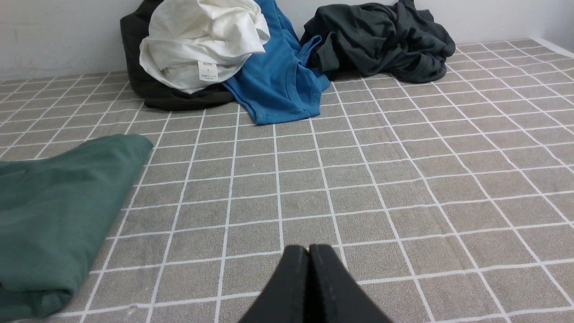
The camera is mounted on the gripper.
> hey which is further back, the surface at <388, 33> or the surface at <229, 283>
The surface at <388, 33>.
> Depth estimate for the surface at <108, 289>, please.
Approx. 31.5 centimetres.
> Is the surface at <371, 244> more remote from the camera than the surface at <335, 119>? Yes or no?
No.
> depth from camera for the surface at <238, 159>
Approx. 46.4 centimetres.
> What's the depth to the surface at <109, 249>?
Approx. 35.2 centimetres.
